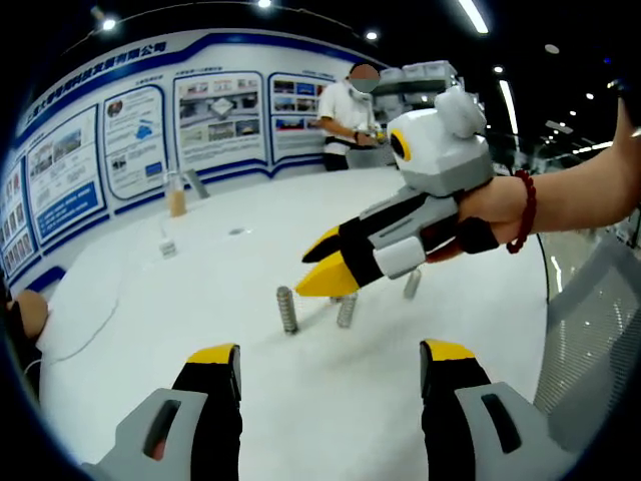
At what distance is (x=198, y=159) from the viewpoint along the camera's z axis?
168.2cm

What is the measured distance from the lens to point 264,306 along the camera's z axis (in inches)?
10.01

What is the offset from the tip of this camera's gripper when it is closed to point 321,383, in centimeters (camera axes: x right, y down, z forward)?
(-0.8, 6.3, 4.4)

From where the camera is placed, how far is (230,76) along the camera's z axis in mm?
1482

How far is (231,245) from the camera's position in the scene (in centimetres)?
41.6

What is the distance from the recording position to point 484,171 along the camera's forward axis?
0.374ft

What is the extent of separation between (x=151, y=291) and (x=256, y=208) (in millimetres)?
427

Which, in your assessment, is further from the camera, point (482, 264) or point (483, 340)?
point (482, 264)

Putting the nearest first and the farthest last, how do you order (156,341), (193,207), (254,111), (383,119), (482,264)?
(156,341)
(482,264)
(193,207)
(254,111)
(383,119)

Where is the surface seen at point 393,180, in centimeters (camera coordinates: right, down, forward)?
(33.9, -32.7, 100.0)

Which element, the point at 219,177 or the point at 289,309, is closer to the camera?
the point at 289,309

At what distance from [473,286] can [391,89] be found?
2.93m

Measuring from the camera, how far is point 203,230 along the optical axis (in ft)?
1.65

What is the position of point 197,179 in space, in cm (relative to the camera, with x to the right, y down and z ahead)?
(-81.3, -41.7, 112.6)

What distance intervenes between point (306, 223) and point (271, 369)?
1.213 feet

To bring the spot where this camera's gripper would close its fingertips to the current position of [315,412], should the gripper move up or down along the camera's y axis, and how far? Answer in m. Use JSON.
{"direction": "down", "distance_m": 0.076}

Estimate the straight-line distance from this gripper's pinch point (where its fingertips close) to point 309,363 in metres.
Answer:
0.09

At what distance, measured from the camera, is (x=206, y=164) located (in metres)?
1.76

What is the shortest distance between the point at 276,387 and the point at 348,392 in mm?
63

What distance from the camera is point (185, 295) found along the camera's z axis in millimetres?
268

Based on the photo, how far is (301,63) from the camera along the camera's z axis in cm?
184.8

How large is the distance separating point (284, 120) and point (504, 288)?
2.47 meters

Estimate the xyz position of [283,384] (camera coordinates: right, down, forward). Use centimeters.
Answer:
(-3.8, 12.4, 15.8)

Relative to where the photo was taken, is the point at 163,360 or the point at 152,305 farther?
the point at 152,305

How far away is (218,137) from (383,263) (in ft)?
7.25

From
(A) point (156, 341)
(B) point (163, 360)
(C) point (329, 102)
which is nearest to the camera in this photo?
(B) point (163, 360)

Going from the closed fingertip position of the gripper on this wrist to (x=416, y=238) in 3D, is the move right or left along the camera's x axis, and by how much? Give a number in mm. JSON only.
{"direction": "right", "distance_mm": 52}
